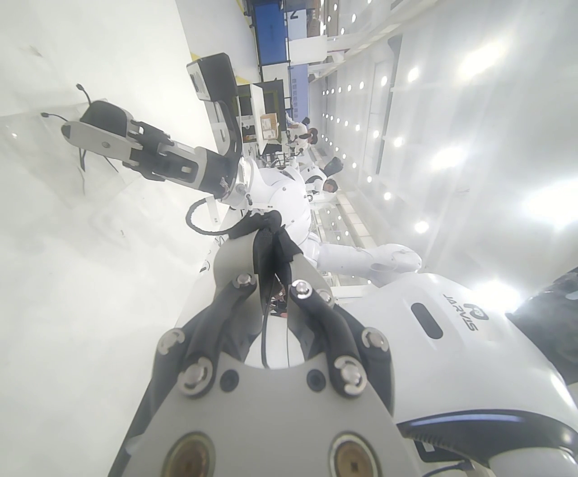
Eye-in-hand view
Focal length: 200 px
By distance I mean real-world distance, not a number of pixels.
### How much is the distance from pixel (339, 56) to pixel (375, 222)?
Close to 4.66 m.

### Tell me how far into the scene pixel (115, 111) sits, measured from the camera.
About 0.21 m from the camera.

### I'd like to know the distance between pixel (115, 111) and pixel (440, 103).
Approximately 5.28 m.

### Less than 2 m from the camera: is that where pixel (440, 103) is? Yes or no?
no

